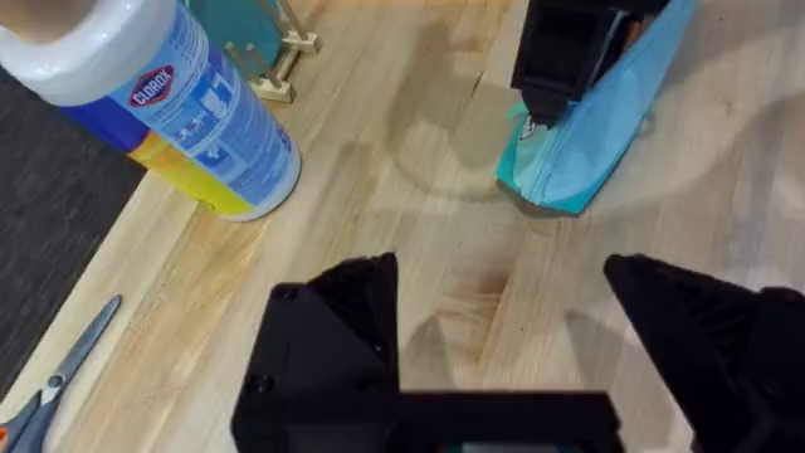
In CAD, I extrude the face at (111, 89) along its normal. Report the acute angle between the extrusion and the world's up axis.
89 degrees
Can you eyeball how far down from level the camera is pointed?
64 degrees
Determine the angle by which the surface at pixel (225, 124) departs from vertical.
0 degrees
